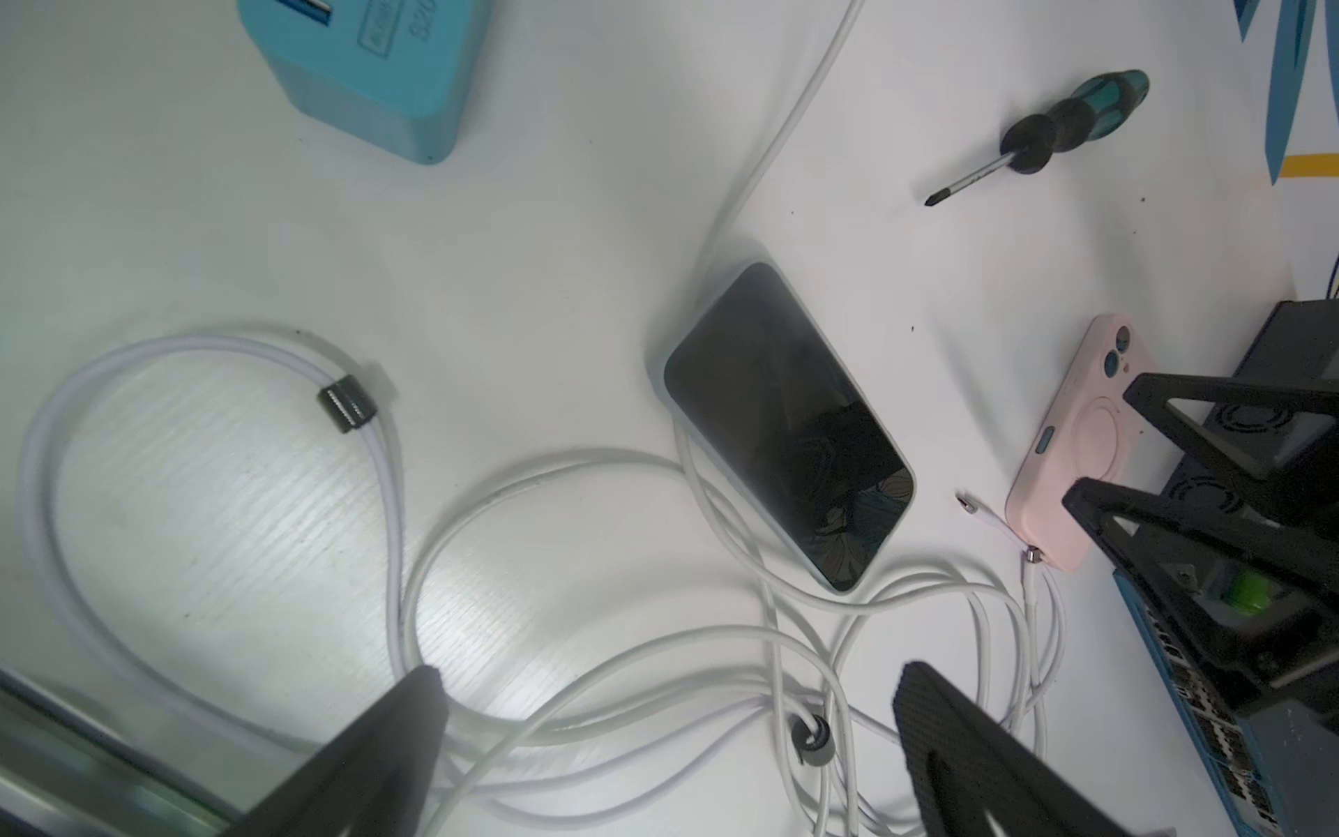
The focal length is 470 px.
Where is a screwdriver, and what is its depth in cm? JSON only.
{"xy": [1099, 106], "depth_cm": 24.4}
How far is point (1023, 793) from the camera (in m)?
0.062
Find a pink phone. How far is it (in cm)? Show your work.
Location: (1090, 431)
Edges: (1037, 547), (1135, 333)
Apparent span = √((1135 - 1037)² + (547 - 333)²) = 235 px
Real span ≈ 14.6 cm
Distance from the camera = focal length · real span / apparent span = 470 · 14.6 / 235 = 29.2 cm
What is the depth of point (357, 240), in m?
0.150
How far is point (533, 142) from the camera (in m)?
0.167
